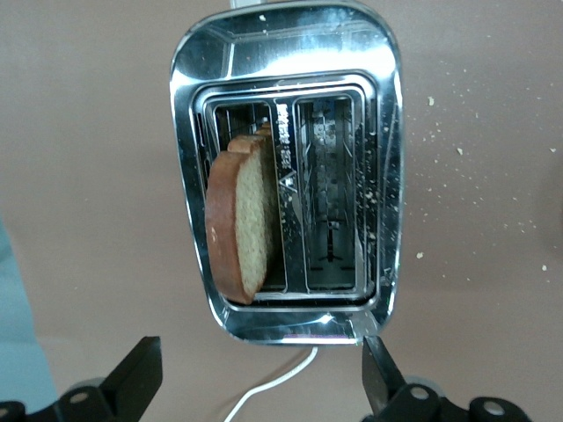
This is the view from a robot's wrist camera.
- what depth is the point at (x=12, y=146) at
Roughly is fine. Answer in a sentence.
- The depth of the point at (x=12, y=146) is 44 centimetres.
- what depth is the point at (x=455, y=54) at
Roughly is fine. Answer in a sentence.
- The depth of the point at (x=455, y=54) is 35 centimetres.
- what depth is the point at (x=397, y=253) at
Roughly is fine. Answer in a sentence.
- The depth of the point at (x=397, y=253) is 24 centimetres.
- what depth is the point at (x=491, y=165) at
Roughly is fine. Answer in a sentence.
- The depth of the point at (x=491, y=165) is 39 centimetres.
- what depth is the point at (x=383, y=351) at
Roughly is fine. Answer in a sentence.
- The depth of the point at (x=383, y=351) is 13 centimetres.
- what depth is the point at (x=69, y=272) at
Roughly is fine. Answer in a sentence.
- The depth of the point at (x=69, y=272) is 50 centimetres.
